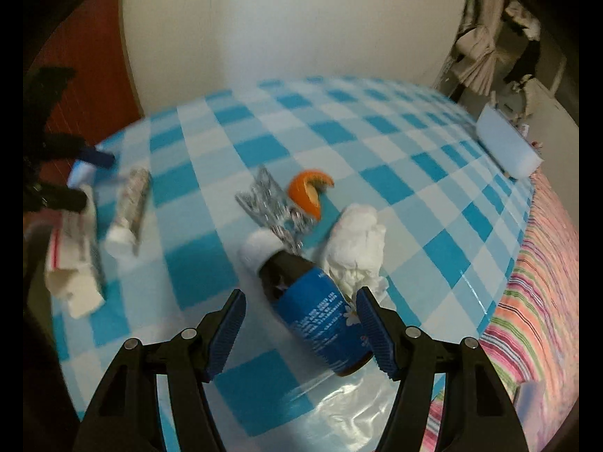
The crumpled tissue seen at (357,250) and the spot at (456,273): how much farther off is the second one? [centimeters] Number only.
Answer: 2.8
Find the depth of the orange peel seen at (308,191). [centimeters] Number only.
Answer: 19.6
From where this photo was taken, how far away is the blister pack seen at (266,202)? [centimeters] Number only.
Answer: 19.9
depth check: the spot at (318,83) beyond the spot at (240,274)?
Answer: yes
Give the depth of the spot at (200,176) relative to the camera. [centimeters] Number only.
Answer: 21.0
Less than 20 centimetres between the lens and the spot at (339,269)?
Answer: yes
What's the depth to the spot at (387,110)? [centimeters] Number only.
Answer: 35.4
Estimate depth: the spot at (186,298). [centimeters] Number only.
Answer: 14.6
